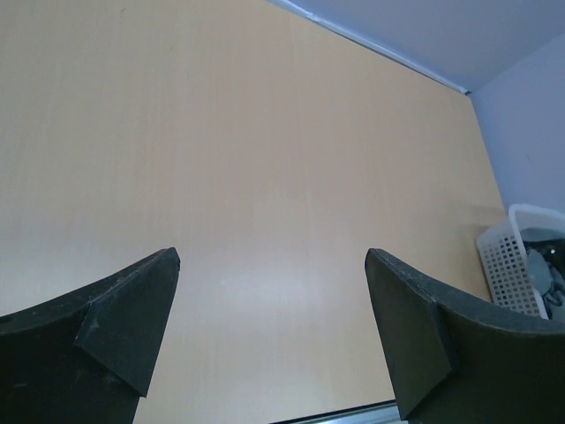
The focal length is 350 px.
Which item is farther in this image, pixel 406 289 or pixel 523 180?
pixel 523 180

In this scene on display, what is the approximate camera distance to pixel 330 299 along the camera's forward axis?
0.499 meters

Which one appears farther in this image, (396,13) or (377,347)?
(396,13)

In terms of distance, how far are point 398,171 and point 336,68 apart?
0.792 feet

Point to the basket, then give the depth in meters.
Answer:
(502, 265), 0.661 meters

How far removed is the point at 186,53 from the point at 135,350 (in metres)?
0.510

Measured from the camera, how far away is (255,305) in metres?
0.440

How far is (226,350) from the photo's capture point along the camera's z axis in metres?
0.402

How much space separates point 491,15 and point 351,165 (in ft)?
1.630

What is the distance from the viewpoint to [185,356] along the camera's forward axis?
1.240 ft

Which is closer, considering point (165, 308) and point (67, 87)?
point (165, 308)

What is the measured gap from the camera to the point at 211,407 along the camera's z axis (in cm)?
37.4

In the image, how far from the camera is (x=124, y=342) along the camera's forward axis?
0.327 feet

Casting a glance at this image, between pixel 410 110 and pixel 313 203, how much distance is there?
402 millimetres

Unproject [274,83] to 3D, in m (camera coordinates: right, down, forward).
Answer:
(-0.017, -0.228, 0.589)

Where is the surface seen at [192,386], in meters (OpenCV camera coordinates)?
(-0.101, 0.183, 0.371)

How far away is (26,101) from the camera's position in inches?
15.03

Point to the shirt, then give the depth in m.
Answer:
(540, 265), 0.606 m

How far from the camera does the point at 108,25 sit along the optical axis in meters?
0.464
